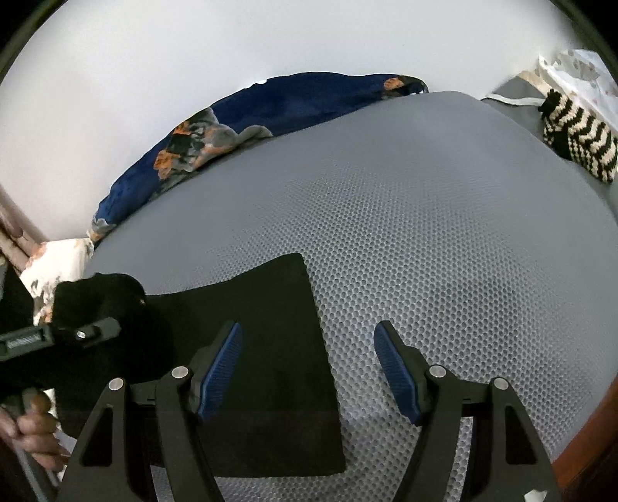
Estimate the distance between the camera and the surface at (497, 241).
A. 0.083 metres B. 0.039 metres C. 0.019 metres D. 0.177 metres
D. 0.177 metres
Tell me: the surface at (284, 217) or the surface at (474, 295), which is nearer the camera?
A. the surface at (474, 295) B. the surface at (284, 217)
A. the surface at (474, 295)
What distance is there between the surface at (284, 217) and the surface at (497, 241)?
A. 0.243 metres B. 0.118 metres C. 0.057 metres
A. 0.243 metres
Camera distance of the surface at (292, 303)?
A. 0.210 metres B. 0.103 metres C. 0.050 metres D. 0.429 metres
A. 0.210 metres
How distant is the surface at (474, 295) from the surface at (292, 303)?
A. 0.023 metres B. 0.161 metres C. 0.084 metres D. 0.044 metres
B. 0.161 metres
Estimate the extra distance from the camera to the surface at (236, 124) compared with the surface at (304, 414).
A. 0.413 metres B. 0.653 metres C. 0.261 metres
C. 0.261 metres
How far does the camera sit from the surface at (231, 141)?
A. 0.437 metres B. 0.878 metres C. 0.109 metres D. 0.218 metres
A. 0.437 metres
